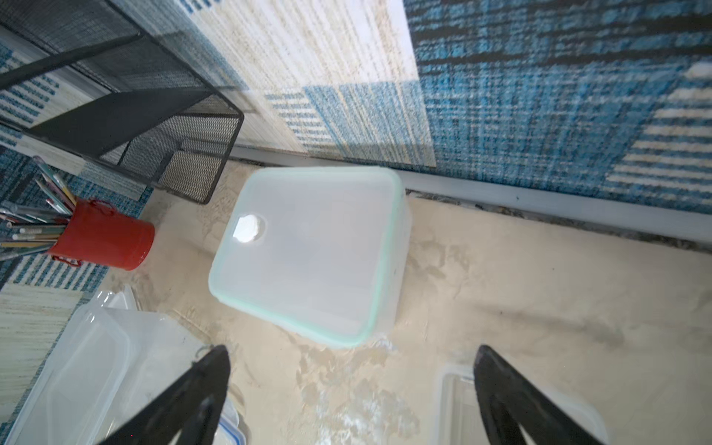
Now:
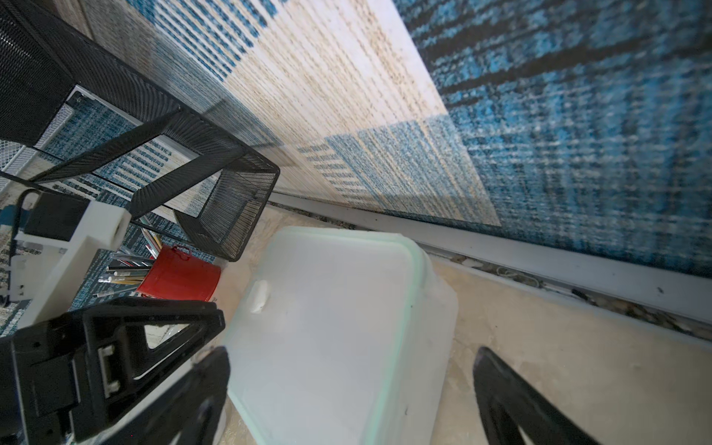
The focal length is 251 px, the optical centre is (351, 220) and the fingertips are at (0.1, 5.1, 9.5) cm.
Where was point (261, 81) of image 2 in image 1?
[247, 23]
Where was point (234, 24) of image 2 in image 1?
out of view
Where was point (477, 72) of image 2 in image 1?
[444, 55]
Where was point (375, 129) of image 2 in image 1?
[357, 84]
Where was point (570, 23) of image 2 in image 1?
[497, 38]
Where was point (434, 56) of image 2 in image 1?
[420, 39]
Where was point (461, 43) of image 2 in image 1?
[439, 34]
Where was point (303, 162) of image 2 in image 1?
[266, 109]
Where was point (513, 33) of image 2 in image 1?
[469, 35]
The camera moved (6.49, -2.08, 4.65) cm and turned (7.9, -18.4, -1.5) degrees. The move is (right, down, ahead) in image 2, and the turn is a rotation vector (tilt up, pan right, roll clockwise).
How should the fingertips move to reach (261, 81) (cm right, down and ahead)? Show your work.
Match in image 1: (247, 23)
Lens distortion: small
Corrected for the turn = (247, 23) rotated by (-7.9, 18.4, 1.5) degrees = (342, 83)
Disparity in x = 342 - 261 = 81 px
Pixels from centre = 342 - 351 = -9 px
Depth = (focal length × move right - pixels from centre × move ahead) / disparity = (251 × 6.49 - (-9) × 4.65) / 81 = (1628.99 - (-41.85)) / 81 = 1670.84 / 81 = 20.6 cm
Right of the camera ≈ -7.5 cm
Down from the camera ≈ -10.7 cm
Offset = (right, down, depth) - fingertips = (-7.5, -10.7, 20.6) - (0.1, 5.1, 9.5) = (-7.6, -15.8, 11.1) cm
Would the fingertips close on that exact spot? no
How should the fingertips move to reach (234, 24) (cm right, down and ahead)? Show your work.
Match in image 1: out of view, so can't triangulate
Estimated depth ≈ 16.3 cm
Right of the camera ≈ -7.6 cm
Down from the camera ≈ -11.9 cm
Offset = (right, down, depth) - fingertips = (-7.6, -11.9, 16.3) - (0.1, 5.1, 9.5) = (-7.7, -17.0, 6.8) cm
Would the fingertips close on that exact spot? no
